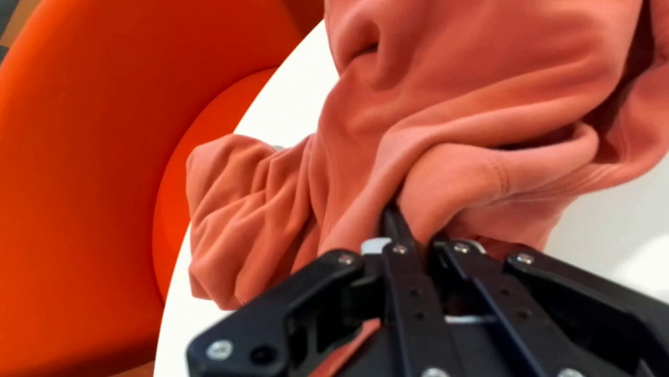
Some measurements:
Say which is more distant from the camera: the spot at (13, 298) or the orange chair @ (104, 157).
the orange chair @ (104, 157)
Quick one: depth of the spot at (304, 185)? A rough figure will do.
about 333 mm
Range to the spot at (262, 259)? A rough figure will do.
about 336 mm
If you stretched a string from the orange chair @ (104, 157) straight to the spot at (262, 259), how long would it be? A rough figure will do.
about 681 mm
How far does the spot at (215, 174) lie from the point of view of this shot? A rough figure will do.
about 386 mm
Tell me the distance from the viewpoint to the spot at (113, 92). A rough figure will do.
about 813 mm
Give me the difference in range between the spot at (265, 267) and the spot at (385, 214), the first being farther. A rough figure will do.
about 174 mm
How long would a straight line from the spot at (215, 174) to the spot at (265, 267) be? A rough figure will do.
about 114 mm
